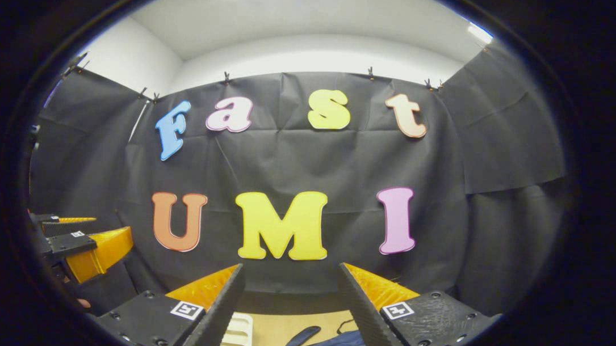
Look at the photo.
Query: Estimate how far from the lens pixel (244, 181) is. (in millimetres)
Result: ~704 mm.
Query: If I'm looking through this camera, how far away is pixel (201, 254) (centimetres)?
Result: ~62.3 cm.
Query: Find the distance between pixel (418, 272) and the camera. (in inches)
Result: ~23.6 in.
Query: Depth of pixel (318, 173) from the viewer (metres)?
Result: ~0.705 m.
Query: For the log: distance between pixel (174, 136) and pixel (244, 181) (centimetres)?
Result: ~48.9 cm.
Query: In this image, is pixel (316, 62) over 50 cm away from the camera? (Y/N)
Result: Y.
